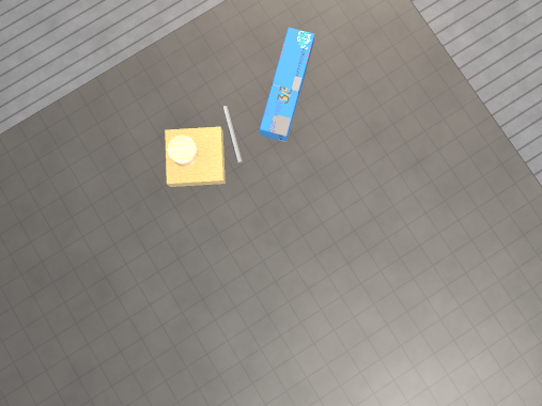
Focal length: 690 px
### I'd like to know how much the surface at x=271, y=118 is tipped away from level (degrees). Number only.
0

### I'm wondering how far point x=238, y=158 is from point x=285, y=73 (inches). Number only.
5.0

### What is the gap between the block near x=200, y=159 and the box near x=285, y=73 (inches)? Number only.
1.9

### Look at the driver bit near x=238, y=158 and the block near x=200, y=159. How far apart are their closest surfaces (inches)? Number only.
0.3

